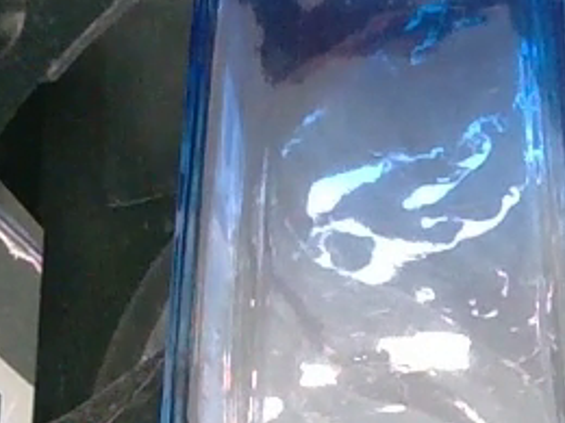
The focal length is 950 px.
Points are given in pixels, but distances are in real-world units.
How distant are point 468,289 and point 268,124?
35 mm

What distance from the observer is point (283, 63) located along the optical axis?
13.2 cm

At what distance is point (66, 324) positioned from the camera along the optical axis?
184 mm

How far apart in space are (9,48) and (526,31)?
0.229 feet

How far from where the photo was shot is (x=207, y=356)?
0.119 m

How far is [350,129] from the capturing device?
128 mm

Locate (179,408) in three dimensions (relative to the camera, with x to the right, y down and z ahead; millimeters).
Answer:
(-12, 24, 117)

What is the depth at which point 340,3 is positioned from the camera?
13.5 centimetres

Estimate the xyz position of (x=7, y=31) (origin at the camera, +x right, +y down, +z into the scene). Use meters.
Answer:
(-0.035, -0.023, 0.129)

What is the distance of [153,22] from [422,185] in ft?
0.330

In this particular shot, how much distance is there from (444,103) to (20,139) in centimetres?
10.0

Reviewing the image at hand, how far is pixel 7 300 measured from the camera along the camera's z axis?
40.8 cm

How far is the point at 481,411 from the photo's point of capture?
11.2cm

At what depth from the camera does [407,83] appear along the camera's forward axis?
0.424ft

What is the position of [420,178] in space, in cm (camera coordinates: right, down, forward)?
(1.9, -0.4, 12.4)

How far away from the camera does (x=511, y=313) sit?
116mm
